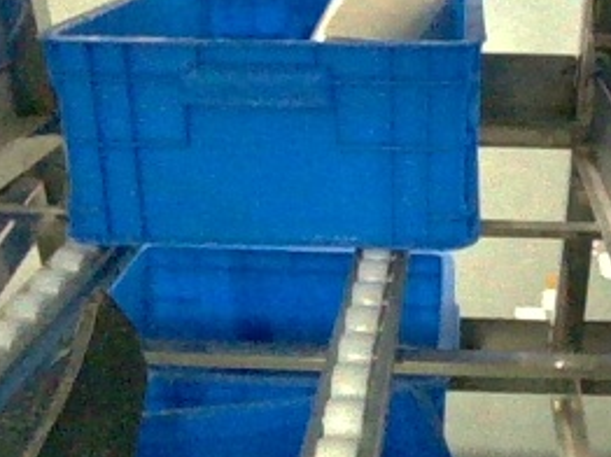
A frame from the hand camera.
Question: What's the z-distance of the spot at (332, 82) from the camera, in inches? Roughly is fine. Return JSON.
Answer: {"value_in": 26}

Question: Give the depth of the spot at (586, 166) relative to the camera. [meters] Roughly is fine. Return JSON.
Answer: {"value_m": 0.99}

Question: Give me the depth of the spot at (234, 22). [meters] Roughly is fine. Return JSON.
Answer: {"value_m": 1.09}

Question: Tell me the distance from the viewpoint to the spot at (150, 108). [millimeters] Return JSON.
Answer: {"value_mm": 701}

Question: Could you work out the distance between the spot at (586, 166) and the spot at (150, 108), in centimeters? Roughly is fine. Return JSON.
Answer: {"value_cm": 51}

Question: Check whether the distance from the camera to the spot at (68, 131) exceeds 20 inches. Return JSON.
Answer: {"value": true}

